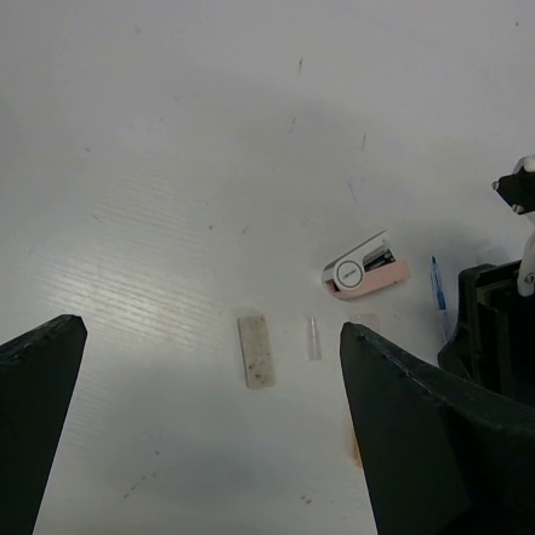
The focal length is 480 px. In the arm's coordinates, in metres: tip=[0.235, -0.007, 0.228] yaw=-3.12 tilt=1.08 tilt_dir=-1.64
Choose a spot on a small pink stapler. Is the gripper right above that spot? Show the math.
Small pink stapler: at (369, 267)
Where the gripper would land: (176, 354)
Error right in the image ≈ 0.146 m
Error up in the image ≈ 0.067 m
Image right, in the arm's axes = (cos(yaw), sin(yaw)) = (cos(-3.12), sin(-3.12)) = (-1.000, -0.022)
Image up, in the arm's axes = (-sin(yaw), cos(yaw)) = (0.022, -1.000)
Move = error right × image right + error up × image up = 0.146 × (-1.000, -0.022) + 0.067 × (0.022, -1.000) = (-0.145, -0.070) m
Goal = tip + move = (0.235, -0.007) + (-0.145, -0.070) = (0.090, -0.077) m
Distance to move = √((-0.145)² + (-0.070)²) = 0.161 m
Lined up (within 0.02 m)? 0.161 ≥ 0.02, so no
